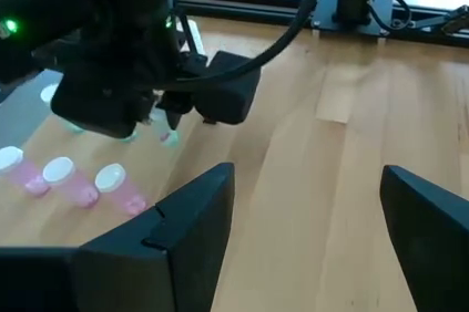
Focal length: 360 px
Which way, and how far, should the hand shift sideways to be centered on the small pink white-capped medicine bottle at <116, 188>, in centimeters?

left 15.5 centimeters

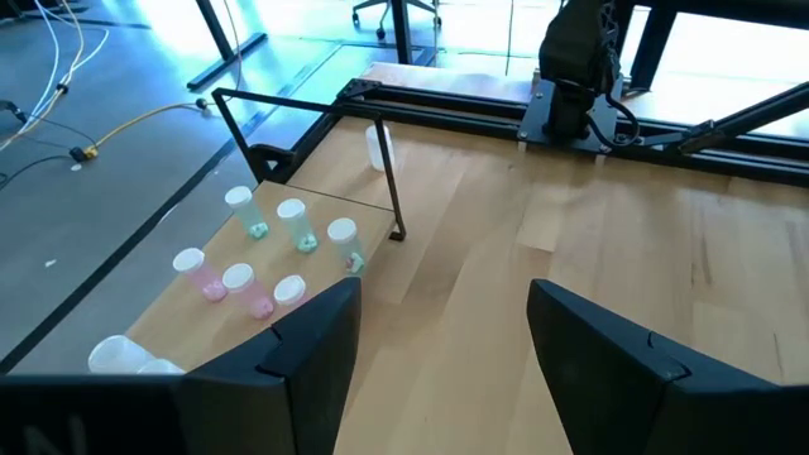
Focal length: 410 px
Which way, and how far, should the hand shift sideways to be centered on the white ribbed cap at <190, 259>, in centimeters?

left 21.5 centimeters

